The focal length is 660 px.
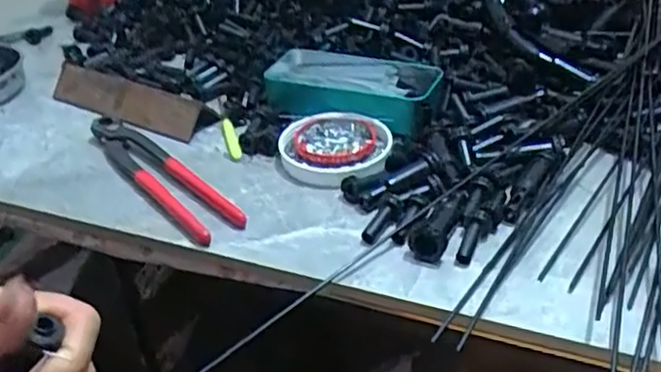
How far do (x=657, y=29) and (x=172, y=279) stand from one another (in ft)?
1.789

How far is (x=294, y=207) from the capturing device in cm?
49.3

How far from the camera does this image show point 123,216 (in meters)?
0.490

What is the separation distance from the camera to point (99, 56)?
0.740 meters

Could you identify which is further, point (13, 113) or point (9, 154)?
point (13, 113)

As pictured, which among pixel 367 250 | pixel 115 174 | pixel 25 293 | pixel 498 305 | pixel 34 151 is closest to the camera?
pixel 25 293

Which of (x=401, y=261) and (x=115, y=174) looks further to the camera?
(x=115, y=174)

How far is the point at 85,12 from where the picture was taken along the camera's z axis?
2.844 feet

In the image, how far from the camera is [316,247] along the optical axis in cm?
44.8

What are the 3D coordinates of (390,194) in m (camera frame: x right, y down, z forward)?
(0.043, 0.006, 0.473)

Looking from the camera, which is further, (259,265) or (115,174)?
(115,174)

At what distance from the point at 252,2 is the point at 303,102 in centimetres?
27.1

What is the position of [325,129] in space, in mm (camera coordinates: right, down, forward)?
(-4, -48, 566)

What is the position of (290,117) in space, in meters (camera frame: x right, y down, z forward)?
(-0.035, -0.060, 0.582)

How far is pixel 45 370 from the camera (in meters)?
0.292

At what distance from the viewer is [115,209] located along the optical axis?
1.651 feet

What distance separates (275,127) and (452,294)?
0.830ft

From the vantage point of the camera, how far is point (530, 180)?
0.474 meters

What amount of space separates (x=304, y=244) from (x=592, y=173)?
0.736 ft

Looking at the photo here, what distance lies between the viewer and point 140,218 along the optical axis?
486 mm

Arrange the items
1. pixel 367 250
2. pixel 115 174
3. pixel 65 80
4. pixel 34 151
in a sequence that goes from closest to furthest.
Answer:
pixel 367 250 → pixel 115 174 → pixel 34 151 → pixel 65 80

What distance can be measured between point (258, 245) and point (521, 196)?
0.621ft
